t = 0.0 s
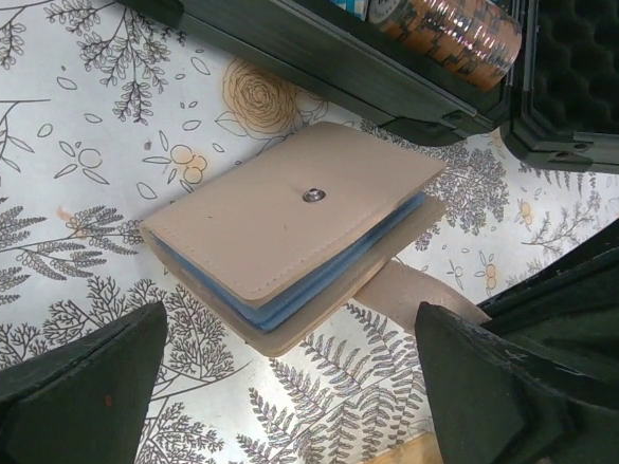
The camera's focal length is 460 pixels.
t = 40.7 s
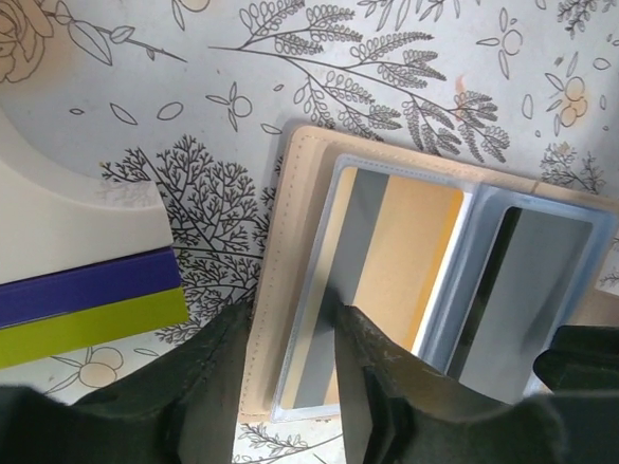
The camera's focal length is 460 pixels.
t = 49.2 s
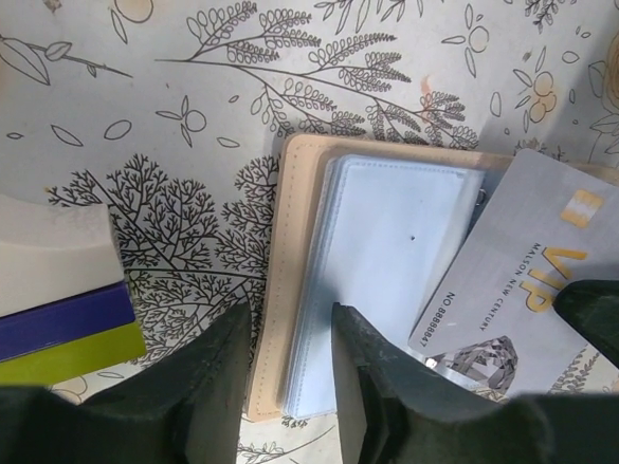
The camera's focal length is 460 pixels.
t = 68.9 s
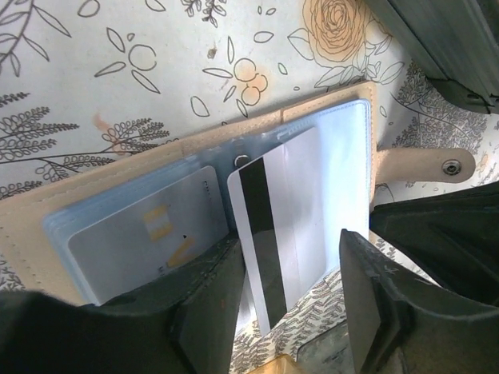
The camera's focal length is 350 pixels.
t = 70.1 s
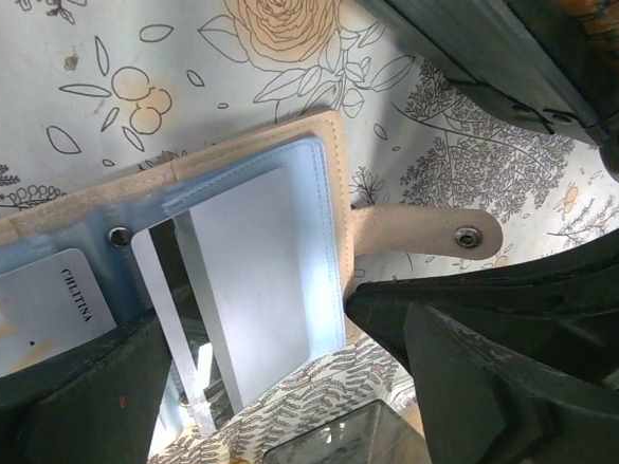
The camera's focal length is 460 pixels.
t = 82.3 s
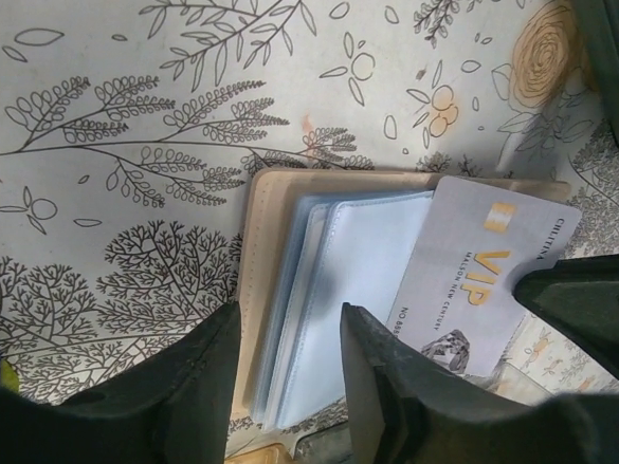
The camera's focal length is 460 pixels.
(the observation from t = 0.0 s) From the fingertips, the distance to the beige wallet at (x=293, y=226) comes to 3.2 centimeters.
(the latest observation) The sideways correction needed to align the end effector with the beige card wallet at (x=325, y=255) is 1.1 centimeters right.
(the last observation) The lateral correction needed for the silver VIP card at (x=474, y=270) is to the right.
